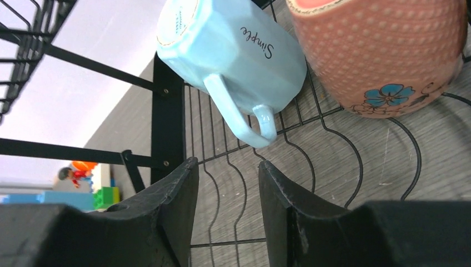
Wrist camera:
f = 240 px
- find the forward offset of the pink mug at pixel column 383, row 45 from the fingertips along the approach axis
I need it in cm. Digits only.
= 1.5
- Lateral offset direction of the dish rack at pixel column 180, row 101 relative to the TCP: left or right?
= left
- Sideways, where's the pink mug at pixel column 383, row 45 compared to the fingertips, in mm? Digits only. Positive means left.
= -69
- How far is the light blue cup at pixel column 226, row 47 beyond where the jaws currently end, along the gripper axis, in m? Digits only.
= 0.060
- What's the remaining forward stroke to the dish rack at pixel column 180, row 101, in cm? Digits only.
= 16.1
